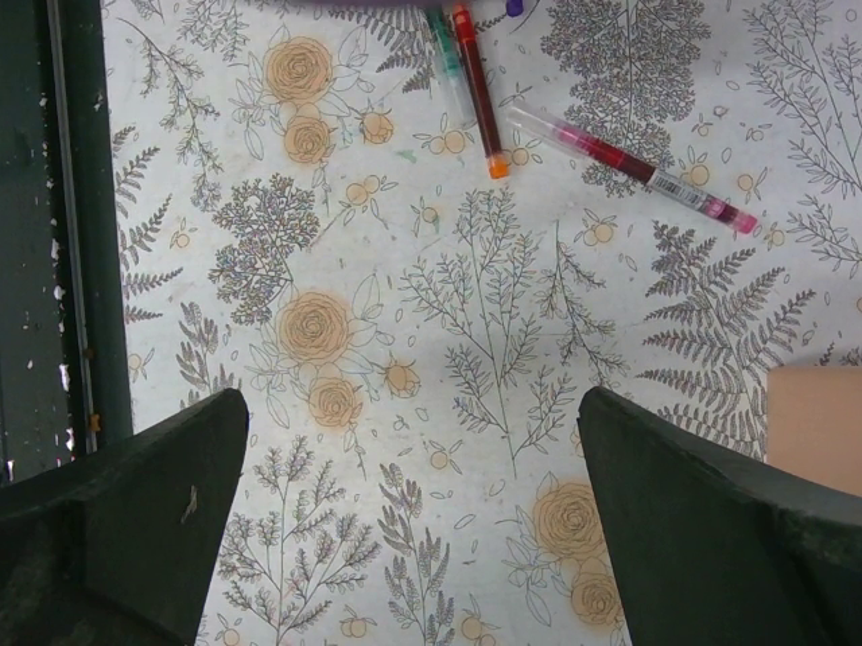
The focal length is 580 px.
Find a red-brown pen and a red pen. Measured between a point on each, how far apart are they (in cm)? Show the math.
Red-brown pen: at (482, 97), depth ≈ 31.4 cm
Red pen: at (542, 124), depth ≈ 31.3 cm
Offset in the image plane ≈ 3.5 cm
Depth offset = 31.4 − 31.3 = 0.1 cm
Distance = √(offset in the image plane² + depth offset²) = √(3.5² + 0.1²) = 3.5 cm
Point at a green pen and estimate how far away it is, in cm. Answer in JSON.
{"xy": [446, 63], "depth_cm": 31.7}
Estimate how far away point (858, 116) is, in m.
0.31
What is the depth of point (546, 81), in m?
0.32
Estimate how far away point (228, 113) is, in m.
0.33
